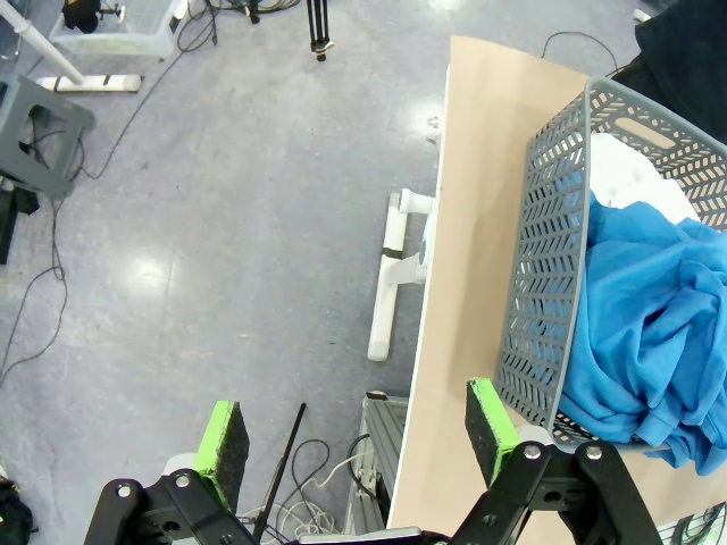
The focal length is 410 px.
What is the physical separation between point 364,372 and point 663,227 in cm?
106.7

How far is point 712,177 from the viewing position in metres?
0.324

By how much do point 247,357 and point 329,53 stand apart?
3.425 feet

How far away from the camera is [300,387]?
1.239m

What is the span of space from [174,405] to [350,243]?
0.784m

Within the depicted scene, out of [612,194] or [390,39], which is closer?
[612,194]

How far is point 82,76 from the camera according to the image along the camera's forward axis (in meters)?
1.113

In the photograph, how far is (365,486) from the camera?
1097mm

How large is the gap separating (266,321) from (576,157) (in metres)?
1.083

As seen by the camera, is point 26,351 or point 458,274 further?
point 26,351

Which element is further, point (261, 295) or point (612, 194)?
point (261, 295)

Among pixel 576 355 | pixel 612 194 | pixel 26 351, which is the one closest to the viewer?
pixel 576 355

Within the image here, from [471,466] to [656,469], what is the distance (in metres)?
0.295

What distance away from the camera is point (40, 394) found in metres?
1.146

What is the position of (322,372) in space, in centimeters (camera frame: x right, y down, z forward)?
(-13.3, 30.1, 124.6)

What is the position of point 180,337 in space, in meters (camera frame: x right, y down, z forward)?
(-0.587, 0.197, 1.208)

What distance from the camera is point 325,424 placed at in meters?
1.243

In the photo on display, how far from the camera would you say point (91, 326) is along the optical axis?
117.6 cm

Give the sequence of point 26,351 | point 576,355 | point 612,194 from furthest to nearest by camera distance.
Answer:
1. point 26,351
2. point 612,194
3. point 576,355

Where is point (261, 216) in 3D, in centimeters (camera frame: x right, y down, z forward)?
(-32.0, -18.5, 123.9)

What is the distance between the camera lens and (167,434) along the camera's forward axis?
1196 millimetres

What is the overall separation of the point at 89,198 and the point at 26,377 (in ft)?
2.396

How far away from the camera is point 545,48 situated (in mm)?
1360
